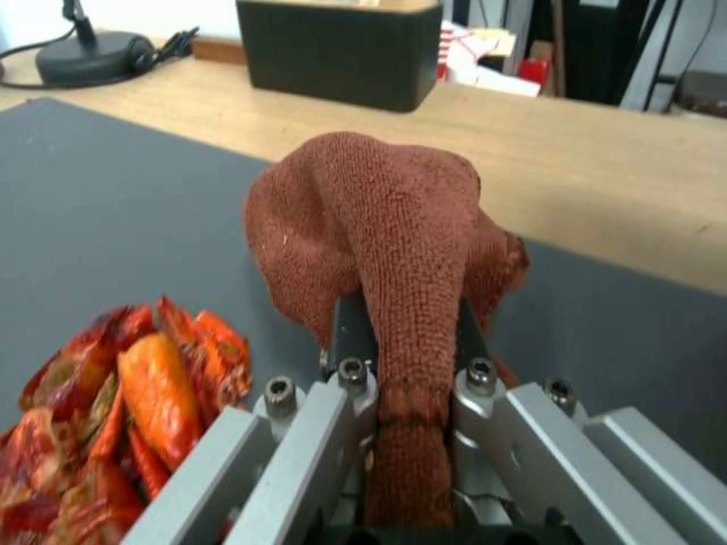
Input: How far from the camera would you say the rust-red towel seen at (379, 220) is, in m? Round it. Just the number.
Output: 0.11
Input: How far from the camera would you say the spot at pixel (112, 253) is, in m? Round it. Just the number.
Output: 0.26
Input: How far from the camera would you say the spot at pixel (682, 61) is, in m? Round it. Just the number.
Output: 1.77
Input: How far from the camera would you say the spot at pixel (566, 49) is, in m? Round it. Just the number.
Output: 2.03
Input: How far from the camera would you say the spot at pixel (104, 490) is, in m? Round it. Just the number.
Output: 0.13
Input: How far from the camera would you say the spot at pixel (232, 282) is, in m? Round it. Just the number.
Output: 0.24
